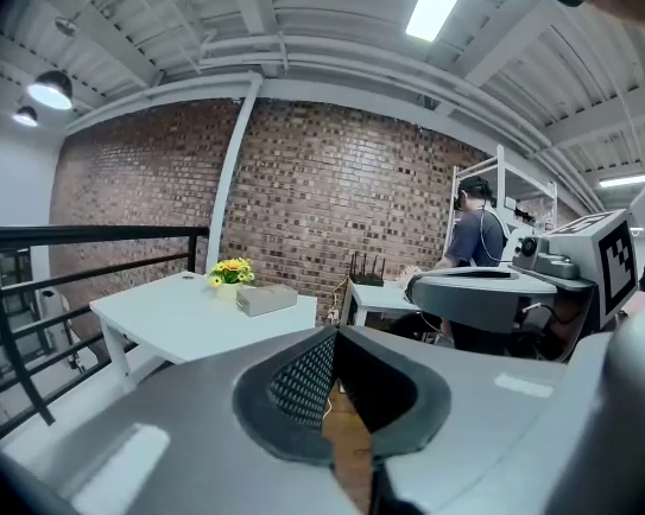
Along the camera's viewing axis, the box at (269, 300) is 69.9 cm out.
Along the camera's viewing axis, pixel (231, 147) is 129.1 cm out.
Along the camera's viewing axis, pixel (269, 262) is 159.3 cm out.
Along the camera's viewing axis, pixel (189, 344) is 42.2 cm out.
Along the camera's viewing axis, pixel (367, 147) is 144.0 cm out.
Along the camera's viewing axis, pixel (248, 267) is 83.7 cm out.
